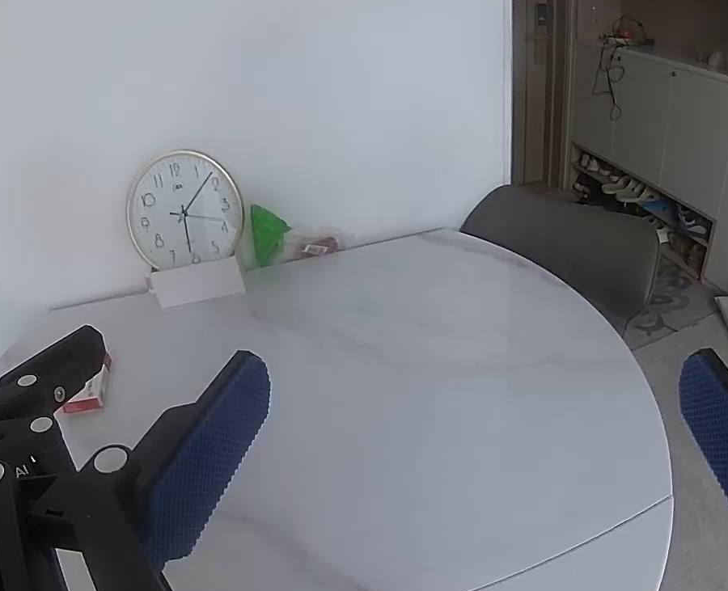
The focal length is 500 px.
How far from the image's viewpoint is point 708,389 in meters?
0.091

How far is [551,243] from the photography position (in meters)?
1.000

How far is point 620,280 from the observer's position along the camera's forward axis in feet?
2.905

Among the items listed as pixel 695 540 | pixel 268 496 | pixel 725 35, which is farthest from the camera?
pixel 725 35

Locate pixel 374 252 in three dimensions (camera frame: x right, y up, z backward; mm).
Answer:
(24, 94, -1097)

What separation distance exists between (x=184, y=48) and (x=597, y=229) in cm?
90.5

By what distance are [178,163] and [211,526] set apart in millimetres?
668

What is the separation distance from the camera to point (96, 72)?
31.66 inches

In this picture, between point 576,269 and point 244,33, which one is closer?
point 244,33

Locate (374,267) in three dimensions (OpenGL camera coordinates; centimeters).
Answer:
(2.1, 5.9, -104.9)

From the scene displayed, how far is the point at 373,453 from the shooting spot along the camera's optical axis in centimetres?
66.3

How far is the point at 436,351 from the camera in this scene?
32.05 inches

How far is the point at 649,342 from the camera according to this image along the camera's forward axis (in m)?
1.729

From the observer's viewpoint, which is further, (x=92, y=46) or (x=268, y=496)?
(x=92, y=46)

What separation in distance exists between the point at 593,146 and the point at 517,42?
0.765 m

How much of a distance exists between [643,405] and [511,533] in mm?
284

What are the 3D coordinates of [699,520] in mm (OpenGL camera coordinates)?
(897, -700, -1094)

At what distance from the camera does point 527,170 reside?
298.6 cm

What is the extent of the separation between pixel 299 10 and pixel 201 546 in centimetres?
89.6

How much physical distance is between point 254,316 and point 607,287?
69.3 centimetres

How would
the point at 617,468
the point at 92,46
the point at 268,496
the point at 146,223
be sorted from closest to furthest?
the point at 617,468, the point at 268,496, the point at 92,46, the point at 146,223

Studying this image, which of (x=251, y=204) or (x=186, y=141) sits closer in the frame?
(x=186, y=141)

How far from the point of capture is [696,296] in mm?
1875
